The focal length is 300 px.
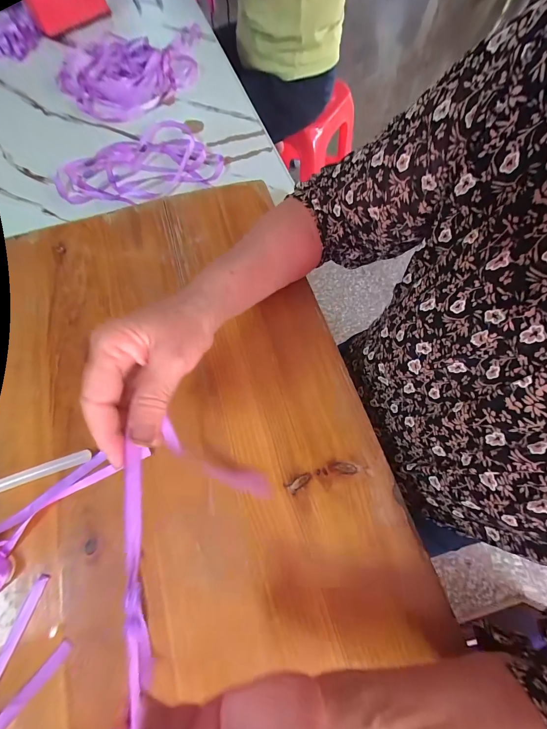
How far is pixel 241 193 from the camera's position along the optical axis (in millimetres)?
419

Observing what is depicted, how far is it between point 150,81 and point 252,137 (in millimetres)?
235

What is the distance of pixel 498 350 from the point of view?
19.4 cm

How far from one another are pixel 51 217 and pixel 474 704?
0.685 metres

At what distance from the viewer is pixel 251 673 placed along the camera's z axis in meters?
0.220

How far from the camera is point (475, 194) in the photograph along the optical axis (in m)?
0.200

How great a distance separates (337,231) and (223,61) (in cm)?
57.4

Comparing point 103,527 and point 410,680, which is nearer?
point 410,680

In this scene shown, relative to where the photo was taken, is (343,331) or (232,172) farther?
(343,331)

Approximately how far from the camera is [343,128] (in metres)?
1.079

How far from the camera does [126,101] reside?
22.43 inches

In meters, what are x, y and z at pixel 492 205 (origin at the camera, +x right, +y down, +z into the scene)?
(0.144, -0.104, 0.195)

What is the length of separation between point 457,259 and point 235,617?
1.070 feet

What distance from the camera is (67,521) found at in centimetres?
27.1

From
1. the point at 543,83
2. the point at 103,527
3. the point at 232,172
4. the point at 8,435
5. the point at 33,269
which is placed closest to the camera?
the point at 543,83

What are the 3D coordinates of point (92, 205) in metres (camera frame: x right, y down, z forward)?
(-0.284, -0.251, 0.474)

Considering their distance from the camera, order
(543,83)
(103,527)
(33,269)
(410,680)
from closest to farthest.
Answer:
(543,83) → (410,680) → (103,527) → (33,269)

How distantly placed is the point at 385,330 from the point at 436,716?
265mm

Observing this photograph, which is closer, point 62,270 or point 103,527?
point 103,527

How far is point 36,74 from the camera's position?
1.985ft

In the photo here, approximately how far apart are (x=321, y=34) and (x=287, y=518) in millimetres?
1092

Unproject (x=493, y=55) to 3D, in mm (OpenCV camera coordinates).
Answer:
(129, -180, 173)

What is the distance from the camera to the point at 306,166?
1232 millimetres
